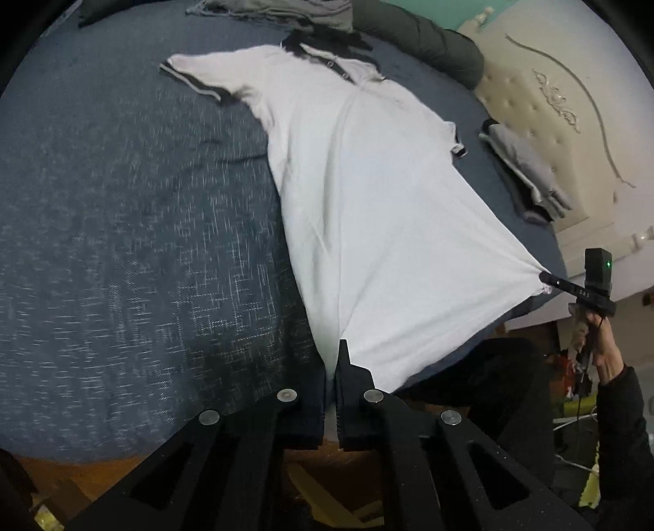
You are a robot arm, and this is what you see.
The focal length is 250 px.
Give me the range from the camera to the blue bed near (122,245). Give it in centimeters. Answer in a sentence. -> It's roughly 15.6cm from the lens.
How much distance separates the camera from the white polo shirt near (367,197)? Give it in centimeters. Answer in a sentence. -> The white polo shirt near (367,197) sits about 29.4cm away.
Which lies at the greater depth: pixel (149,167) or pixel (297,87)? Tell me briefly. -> Pixel (297,87), I'd say.
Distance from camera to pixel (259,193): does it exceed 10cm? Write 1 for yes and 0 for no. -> 1
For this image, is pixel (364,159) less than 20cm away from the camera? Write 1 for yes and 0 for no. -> 0
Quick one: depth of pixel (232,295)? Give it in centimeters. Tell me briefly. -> 19.5cm.
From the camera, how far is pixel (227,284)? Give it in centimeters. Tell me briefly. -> Close to 19.6cm.
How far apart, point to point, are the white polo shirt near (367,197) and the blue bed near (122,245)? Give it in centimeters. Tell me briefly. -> roughly 27.0cm
